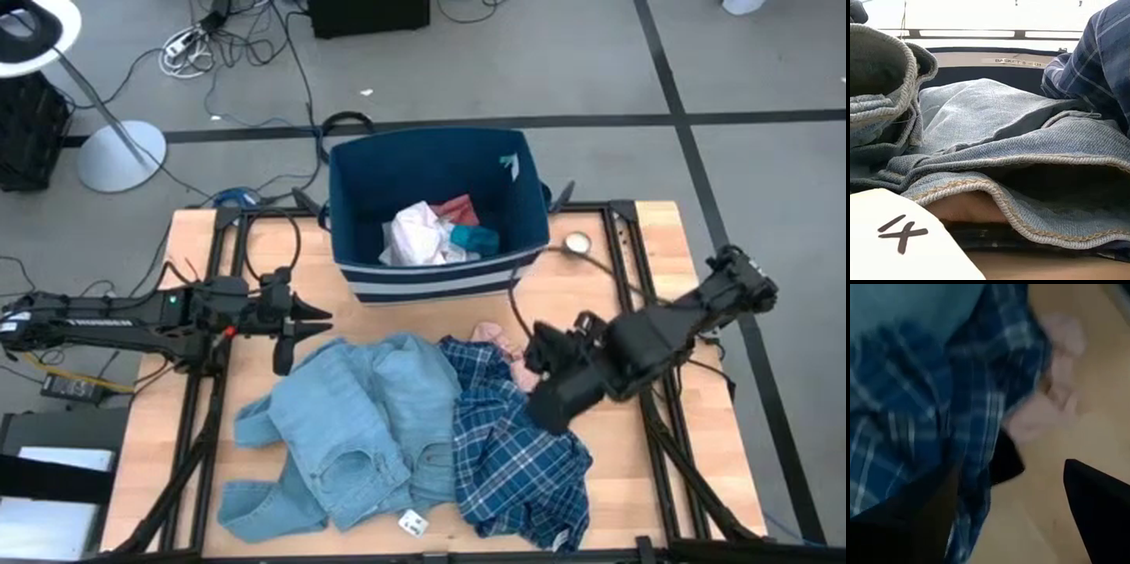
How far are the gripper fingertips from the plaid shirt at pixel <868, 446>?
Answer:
The fingertips are 13.7cm from the plaid shirt at pixel <868, 446>.
